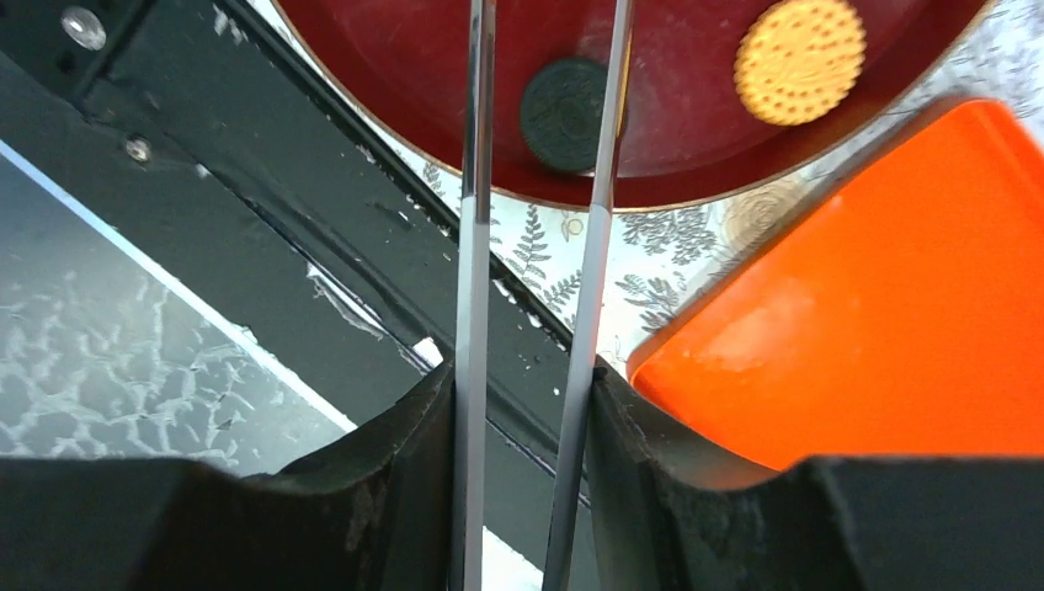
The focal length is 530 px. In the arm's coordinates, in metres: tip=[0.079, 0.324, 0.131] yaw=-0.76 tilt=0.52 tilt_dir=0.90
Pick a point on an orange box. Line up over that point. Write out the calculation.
Orange box: at (861, 347)
Spot straight below the gripper: (539, 253)
Error right in the picture ≈ 0.166 m
Error up in the picture ≈ -0.049 m
Picture right, in the arm's axes = (cos(yaw), sin(yaw)) = (cos(-0.76), sin(-0.76)) = (0.725, -0.689)
Picture up, in the arm's axes = (-sin(yaw), cos(yaw)) = (0.689, 0.725)
Move = error right × picture right + error up × picture up = 0.166 × (0.725, -0.689) + (-0.049) × (0.689, 0.725) = (0.087, -0.150) m
New position = tip + move = (0.079, 0.324) + (0.087, -0.150) = (0.166, 0.174) m
Distance to move = √(0.087² + (-0.150)²) = 0.173 m
Lined up before the move (within 0.02 m)? 0.173 ≥ 0.02, so no
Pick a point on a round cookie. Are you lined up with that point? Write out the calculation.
Round cookie: at (799, 58)
Spot straight below the gripper: (539, 253)
Error right in the picture ≈ 0.104 m
Error up in the picture ≈ 0.085 m
Picture right, in the arm's axes = (cos(yaw), sin(yaw)) = (cos(-0.76), sin(-0.76)) = (0.725, -0.689)
Picture up, in the arm's axes = (-sin(yaw), cos(yaw)) = (0.689, 0.725)
Move = error right × picture right + error up × picture up = 0.104 × (0.725, -0.689) + 0.085 × (0.689, 0.725) = (0.134, -0.010) m
New position = tip + move = (0.079, 0.324) + (0.134, -0.010) = (0.213, 0.314) m
Distance to move = √(0.134² + (-0.010)²) = 0.134 m
Lined up (within 0.02 m)? 0.134 ≥ 0.02, so no
